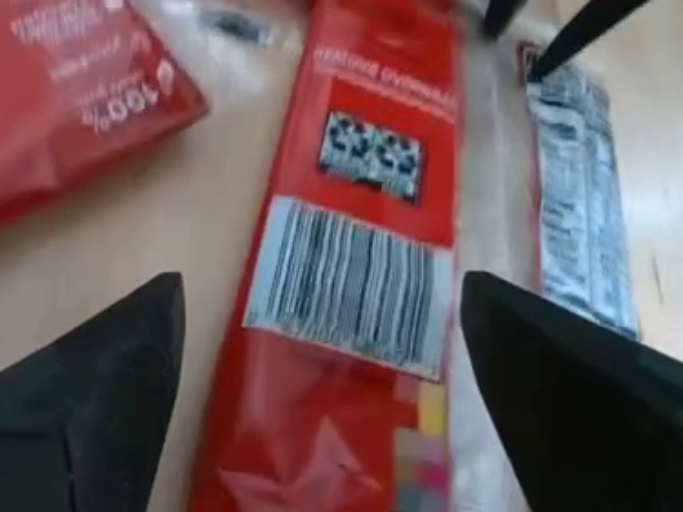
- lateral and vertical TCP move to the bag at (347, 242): 0.004m to the right, then 0.004m up
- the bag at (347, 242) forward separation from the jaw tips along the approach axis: 0.014m
